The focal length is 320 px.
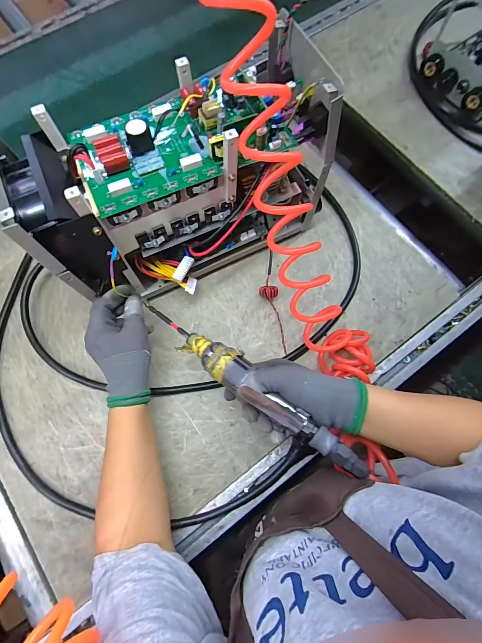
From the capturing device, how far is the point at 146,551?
0.326 metres

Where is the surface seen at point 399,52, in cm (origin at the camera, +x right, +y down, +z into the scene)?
(32.8, -55.6, 66.1)

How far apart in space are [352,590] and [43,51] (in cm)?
100.3

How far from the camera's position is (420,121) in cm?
61.4

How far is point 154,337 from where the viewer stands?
1.610 feet

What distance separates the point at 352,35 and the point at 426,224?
1.682ft

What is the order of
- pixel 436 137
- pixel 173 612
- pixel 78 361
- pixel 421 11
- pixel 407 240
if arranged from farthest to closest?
pixel 421 11
pixel 436 137
pixel 407 240
pixel 78 361
pixel 173 612

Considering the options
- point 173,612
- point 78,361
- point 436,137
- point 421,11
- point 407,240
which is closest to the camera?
point 173,612

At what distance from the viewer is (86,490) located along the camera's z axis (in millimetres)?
432

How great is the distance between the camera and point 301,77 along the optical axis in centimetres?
37.4

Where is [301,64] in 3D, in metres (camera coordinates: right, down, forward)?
(0.070, -0.297, 0.370)

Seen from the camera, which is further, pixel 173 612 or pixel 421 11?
pixel 421 11

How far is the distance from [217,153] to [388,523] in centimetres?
37.5

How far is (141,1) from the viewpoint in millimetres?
715

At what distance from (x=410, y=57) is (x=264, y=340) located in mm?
669

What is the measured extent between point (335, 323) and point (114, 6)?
2.790ft

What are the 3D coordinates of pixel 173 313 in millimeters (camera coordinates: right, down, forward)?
(-106, -13, 499)

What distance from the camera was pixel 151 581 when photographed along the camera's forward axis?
0.980ft

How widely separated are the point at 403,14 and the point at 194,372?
2.864ft

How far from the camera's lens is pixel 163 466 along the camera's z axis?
437 mm

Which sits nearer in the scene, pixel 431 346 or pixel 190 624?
pixel 190 624

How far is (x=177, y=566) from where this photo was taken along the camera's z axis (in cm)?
33.0

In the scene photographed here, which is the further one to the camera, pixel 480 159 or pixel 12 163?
pixel 480 159
